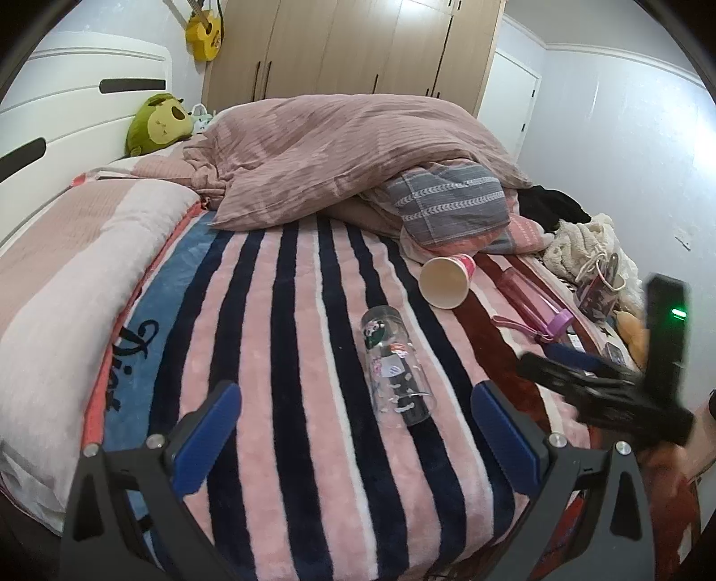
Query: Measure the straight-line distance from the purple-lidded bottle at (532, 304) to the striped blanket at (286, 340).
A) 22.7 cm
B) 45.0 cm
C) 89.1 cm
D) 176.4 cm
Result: B
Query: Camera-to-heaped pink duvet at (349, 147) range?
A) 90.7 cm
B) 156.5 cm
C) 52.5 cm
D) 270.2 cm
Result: C
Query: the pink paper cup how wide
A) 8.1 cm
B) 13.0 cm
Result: A
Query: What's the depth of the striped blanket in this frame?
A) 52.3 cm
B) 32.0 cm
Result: B
